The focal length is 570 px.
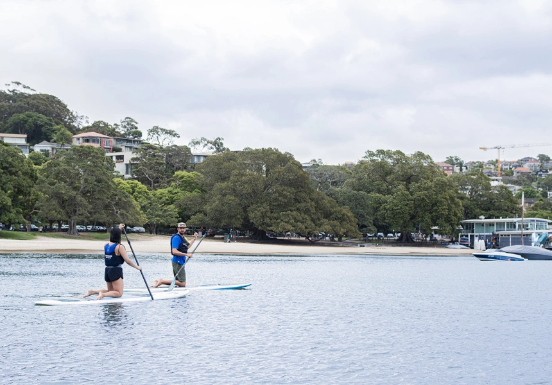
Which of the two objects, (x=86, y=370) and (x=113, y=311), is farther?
(x=113, y=311)

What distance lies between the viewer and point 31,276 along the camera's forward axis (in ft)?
84.9

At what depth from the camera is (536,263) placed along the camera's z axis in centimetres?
5844

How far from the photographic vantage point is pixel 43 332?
45.9 ft

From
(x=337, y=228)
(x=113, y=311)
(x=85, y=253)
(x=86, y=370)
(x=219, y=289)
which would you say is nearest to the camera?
(x=86, y=370)

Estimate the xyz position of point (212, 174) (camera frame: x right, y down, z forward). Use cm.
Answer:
(-841, -233, 7569)

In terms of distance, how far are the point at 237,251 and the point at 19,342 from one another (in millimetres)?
44045

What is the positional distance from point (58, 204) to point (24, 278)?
35438 millimetres

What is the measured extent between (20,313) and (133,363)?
6.65 m

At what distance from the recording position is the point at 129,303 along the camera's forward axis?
714 inches

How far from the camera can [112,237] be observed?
597 inches

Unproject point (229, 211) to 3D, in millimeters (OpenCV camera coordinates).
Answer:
(-5549, 2258, 68500)

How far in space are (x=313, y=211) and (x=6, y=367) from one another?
199ft

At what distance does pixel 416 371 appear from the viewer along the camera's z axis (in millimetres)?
11484

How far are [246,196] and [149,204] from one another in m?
13.1

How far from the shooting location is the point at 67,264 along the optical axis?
112 ft

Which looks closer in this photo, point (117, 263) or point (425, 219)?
point (117, 263)

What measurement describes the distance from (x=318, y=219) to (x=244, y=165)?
39.1 feet

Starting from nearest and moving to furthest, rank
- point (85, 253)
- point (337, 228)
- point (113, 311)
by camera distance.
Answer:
point (113, 311)
point (85, 253)
point (337, 228)

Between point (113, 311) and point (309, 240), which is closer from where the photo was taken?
point (113, 311)

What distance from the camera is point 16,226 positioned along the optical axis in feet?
190

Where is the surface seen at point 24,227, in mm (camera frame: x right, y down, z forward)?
(-31357, 4365, 71688)

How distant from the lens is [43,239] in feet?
177
